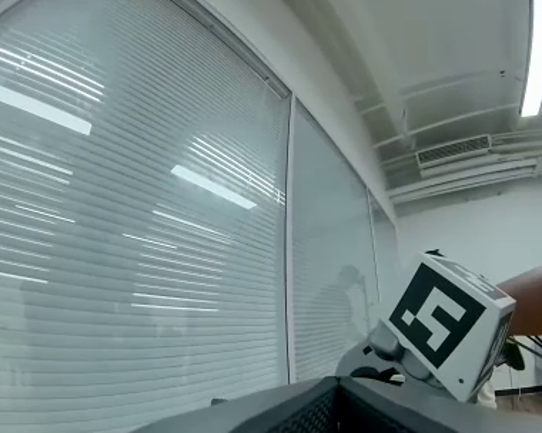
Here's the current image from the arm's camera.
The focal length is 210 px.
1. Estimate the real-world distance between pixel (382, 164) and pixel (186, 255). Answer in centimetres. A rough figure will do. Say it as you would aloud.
Two hundred seventy-six centimetres.
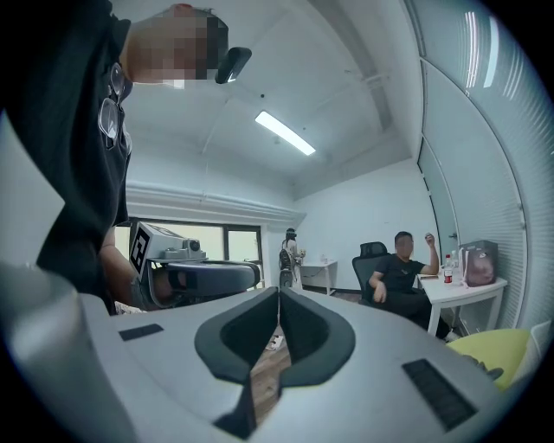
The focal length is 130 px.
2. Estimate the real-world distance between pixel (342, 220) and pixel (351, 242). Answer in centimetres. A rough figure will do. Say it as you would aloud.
Fifty-four centimetres.
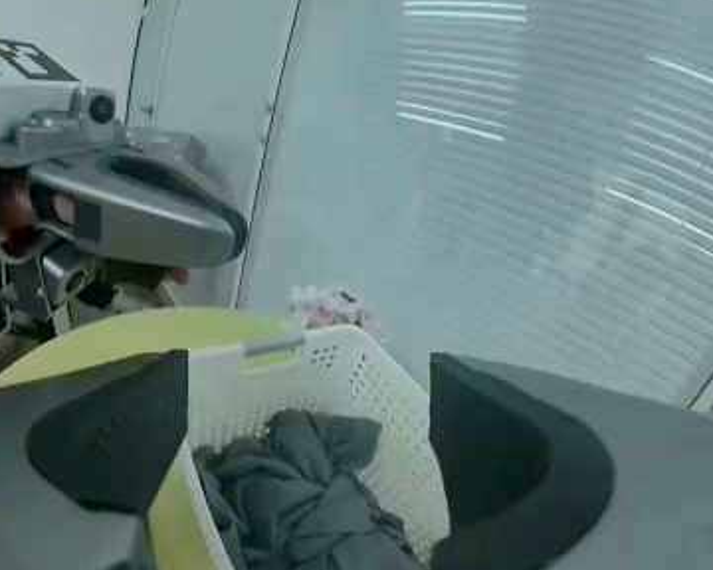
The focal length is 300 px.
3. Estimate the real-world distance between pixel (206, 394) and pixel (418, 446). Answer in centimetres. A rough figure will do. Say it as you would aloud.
Twenty-seven centimetres.
